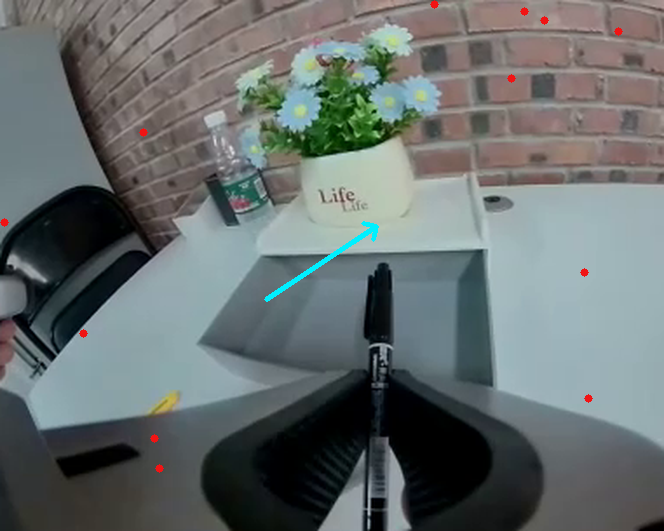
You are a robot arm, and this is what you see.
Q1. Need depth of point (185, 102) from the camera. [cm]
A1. 53 cm.

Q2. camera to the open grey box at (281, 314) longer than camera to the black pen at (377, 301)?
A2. Yes.

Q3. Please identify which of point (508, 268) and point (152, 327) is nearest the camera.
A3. Point (508, 268).

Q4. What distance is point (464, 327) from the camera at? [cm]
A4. 21 cm.

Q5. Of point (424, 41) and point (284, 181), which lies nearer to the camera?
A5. Point (424, 41).

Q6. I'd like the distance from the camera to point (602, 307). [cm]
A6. 17 cm.

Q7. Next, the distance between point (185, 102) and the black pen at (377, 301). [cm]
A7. 67 cm.

